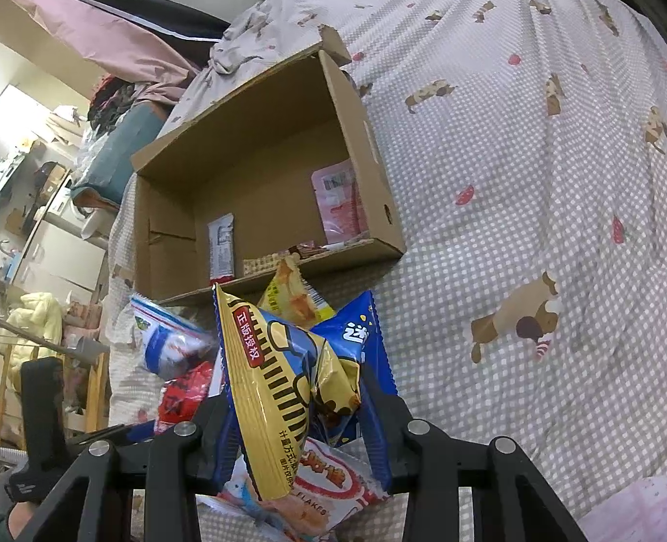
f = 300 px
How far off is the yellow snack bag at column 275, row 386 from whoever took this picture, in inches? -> Estimated at 3.4 inches.
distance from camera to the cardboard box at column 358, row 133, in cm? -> It's roughly 22.0 centimetres from the lens.
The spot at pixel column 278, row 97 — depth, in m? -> It's about 0.261 metres away.
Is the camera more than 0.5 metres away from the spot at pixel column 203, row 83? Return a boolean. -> True
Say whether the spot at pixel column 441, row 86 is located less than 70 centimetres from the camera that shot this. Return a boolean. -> True
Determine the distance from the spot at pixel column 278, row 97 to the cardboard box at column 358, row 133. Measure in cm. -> About 10.6 centimetres, straight-line.
